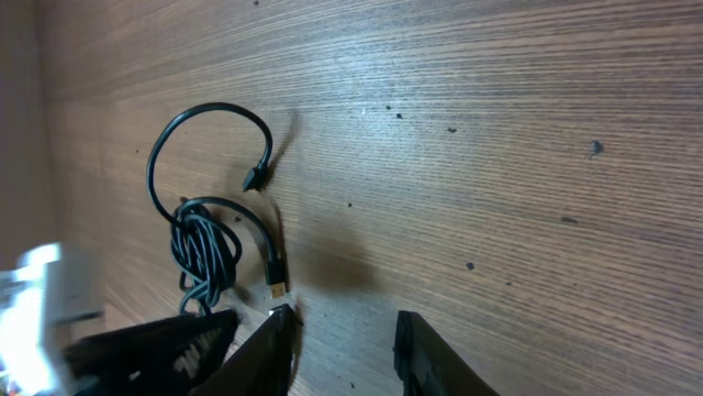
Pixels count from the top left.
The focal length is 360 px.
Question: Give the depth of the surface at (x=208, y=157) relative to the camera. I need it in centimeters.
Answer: Around 34.9cm.

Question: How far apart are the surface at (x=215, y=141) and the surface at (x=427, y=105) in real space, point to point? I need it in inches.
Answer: Around 8.5in.

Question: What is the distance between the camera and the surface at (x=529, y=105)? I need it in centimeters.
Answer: Around 17.5cm.

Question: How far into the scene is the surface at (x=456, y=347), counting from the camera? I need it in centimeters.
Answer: Around 21.5cm.

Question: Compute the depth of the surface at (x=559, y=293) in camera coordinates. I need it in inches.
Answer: Around 7.0in.

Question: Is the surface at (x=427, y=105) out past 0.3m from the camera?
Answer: No.

